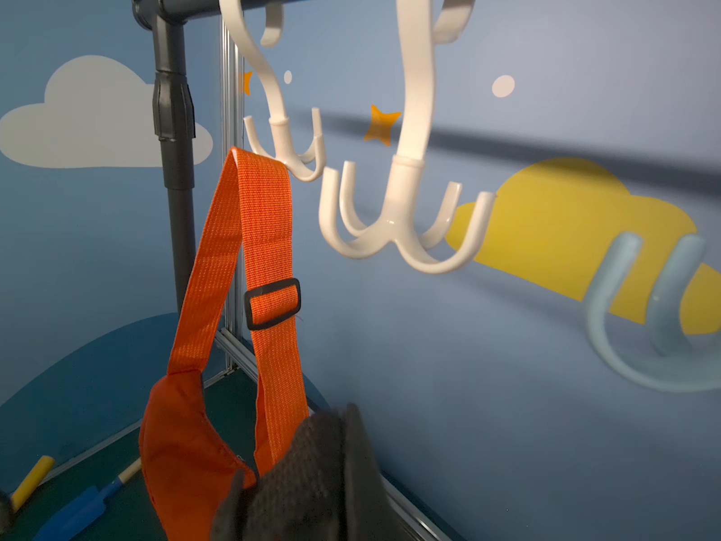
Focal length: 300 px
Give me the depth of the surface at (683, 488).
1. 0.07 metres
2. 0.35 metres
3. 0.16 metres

2. 0.35 metres

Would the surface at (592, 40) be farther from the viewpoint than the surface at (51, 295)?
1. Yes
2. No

2. No

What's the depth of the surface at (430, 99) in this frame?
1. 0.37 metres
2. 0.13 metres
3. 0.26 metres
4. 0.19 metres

2. 0.13 metres

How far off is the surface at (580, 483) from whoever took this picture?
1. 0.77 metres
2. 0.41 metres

2. 0.41 metres

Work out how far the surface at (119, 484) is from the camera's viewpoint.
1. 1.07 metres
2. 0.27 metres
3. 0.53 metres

3. 0.53 metres

